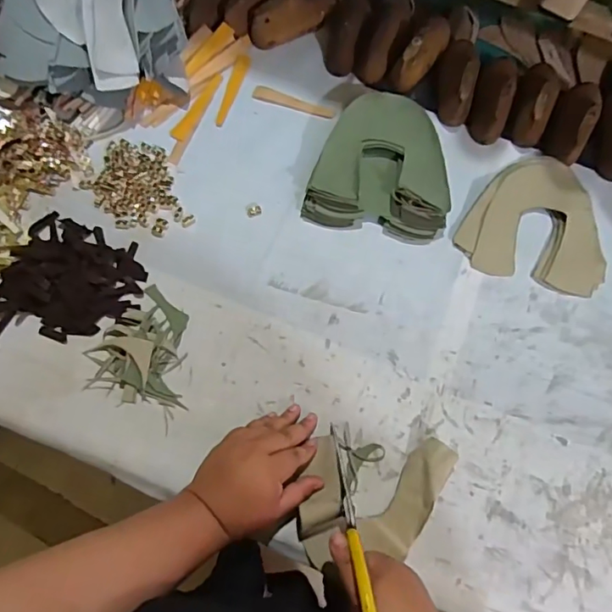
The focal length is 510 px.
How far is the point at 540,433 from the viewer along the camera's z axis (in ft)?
1.896

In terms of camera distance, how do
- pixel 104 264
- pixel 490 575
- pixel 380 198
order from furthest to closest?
pixel 380 198 → pixel 104 264 → pixel 490 575

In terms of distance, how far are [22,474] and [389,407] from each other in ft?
3.444

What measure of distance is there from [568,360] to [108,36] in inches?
25.89

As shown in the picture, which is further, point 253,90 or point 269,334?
point 253,90

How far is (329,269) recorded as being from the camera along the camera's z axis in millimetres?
618

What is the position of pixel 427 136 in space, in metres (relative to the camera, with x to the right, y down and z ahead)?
(0.151, -0.211, 0.646)

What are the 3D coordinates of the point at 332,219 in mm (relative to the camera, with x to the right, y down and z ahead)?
(32, -106, 626)

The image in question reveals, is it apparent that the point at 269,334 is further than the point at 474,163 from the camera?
No

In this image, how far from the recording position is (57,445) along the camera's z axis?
547 millimetres

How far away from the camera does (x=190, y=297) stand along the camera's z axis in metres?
0.597

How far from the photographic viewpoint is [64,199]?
623 mm

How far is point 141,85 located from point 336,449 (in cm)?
51.4

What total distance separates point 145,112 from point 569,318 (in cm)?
59.5

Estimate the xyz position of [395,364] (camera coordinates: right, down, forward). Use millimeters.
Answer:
(101, 67, 589)

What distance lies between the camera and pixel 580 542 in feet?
1.786

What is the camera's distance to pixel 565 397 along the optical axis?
59.3 cm

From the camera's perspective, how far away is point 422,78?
71.0 centimetres

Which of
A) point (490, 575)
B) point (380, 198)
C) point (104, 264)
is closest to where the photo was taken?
point (490, 575)

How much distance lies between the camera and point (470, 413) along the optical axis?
0.579 meters

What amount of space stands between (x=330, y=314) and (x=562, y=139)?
37.9 centimetres

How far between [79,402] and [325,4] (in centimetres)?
63.3

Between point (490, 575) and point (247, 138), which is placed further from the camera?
point (247, 138)
